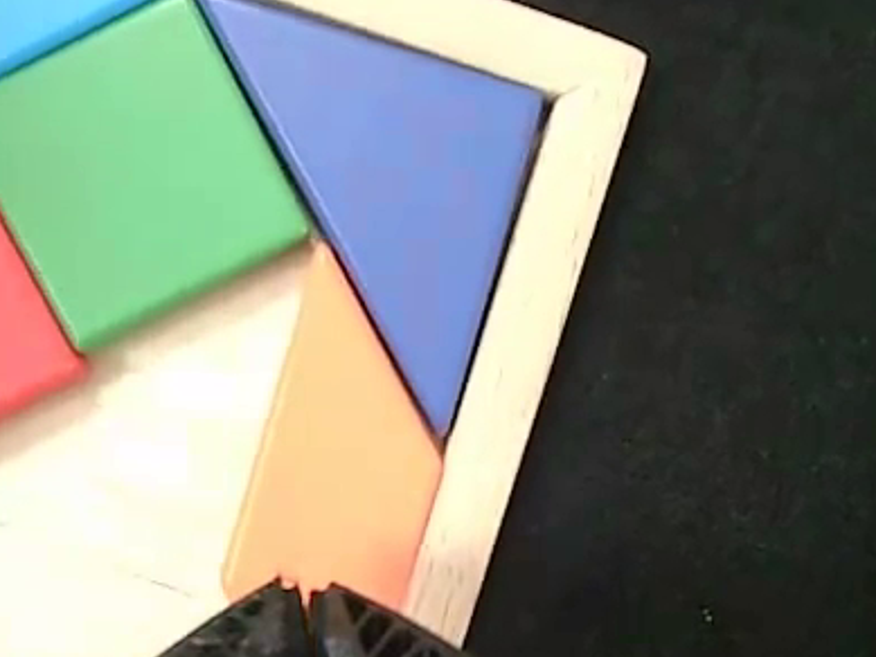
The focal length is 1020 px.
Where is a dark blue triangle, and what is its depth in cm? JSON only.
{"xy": [392, 165], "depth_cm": 14.1}
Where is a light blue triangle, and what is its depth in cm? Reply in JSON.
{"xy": [23, 5], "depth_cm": 13.7}
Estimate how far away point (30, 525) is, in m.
0.15
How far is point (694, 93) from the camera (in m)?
0.15
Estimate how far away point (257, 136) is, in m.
0.14
